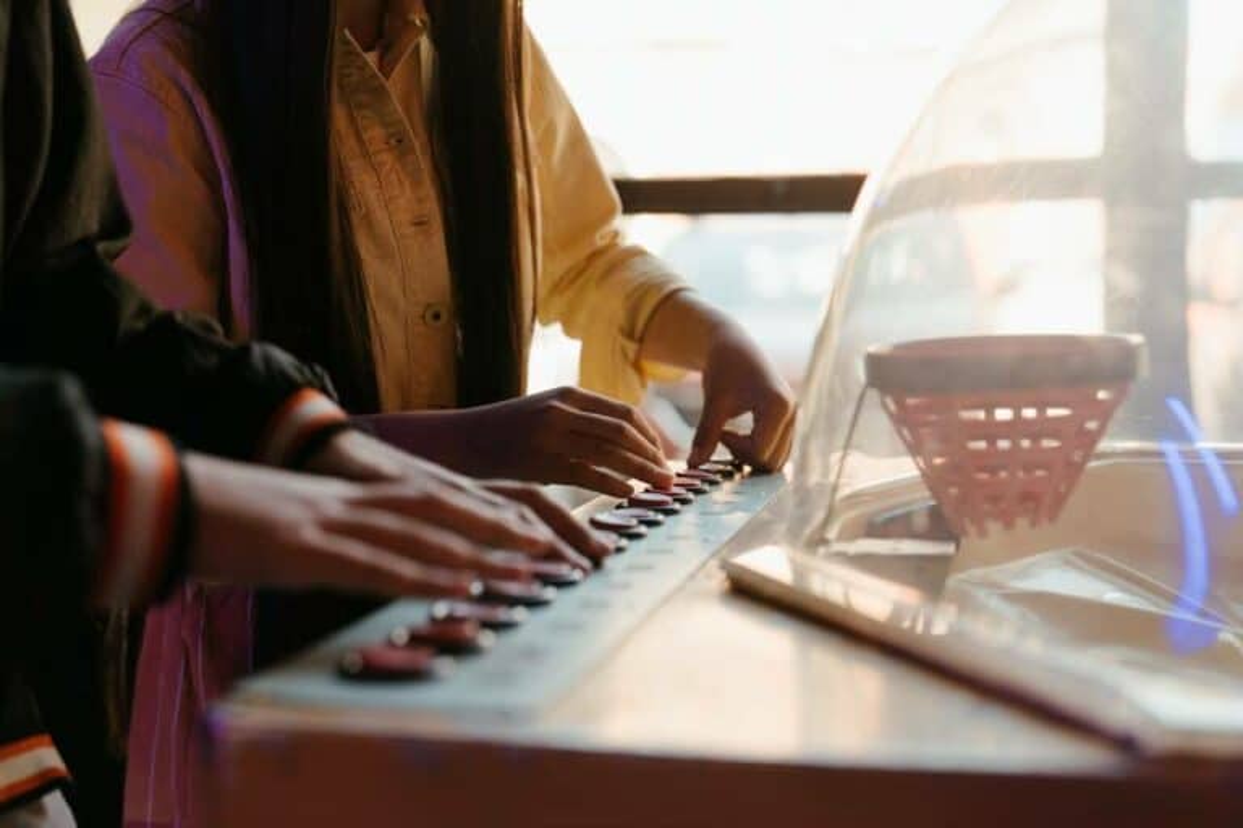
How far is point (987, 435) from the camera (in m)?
0.674
